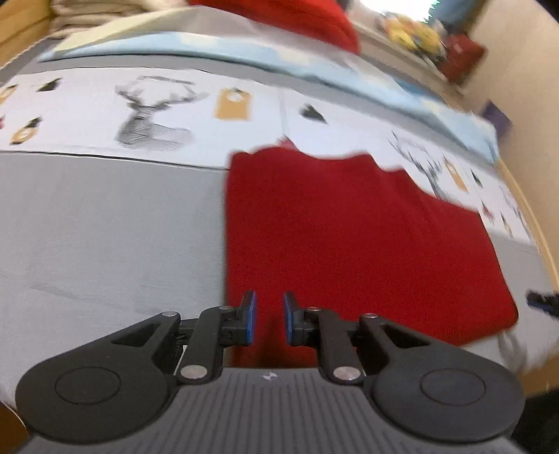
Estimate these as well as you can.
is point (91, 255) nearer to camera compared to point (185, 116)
yes
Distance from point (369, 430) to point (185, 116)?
approx 44 centimeters
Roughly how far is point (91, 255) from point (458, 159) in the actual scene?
Just about 94 centimeters.
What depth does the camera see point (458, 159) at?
Roughly 65 centimeters.
